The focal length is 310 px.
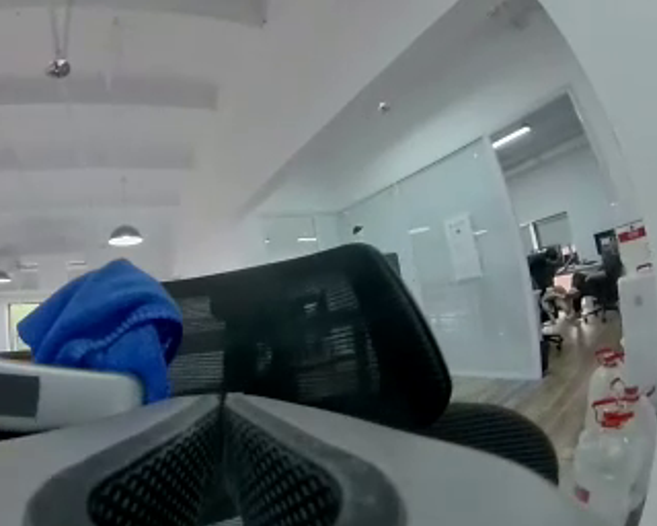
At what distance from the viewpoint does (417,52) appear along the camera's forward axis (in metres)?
1.39

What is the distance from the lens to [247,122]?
2.79m

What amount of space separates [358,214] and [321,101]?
2.75 m

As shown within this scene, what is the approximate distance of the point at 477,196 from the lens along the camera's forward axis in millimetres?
3235

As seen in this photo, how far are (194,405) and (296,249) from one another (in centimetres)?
428.4

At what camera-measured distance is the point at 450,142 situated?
10.841 ft

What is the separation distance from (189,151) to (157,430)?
15.630 ft

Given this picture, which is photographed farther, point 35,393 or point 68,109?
point 68,109

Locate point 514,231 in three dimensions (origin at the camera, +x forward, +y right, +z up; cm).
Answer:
(296.8, 178.2, 27.8)

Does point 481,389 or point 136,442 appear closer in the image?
point 136,442

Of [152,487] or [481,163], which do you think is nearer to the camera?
[152,487]

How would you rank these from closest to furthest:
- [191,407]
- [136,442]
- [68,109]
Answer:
1. [136,442]
2. [191,407]
3. [68,109]

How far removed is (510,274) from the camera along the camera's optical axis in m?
3.04

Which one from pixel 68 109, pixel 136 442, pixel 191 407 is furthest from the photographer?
pixel 68 109

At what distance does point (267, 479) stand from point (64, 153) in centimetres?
479.8

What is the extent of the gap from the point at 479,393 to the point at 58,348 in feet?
10.93

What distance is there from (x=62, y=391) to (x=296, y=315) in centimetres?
20.0

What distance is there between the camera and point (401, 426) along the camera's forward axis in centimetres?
22.3

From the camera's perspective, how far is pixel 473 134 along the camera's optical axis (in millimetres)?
3084

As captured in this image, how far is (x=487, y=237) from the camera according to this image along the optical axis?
10.478ft

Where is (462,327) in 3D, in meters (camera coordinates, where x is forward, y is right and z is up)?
(3.461, 1.471, -0.690)

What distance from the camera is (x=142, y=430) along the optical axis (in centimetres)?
6.7

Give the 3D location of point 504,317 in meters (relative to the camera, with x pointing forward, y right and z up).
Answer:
(3.101, 1.748, -0.531)
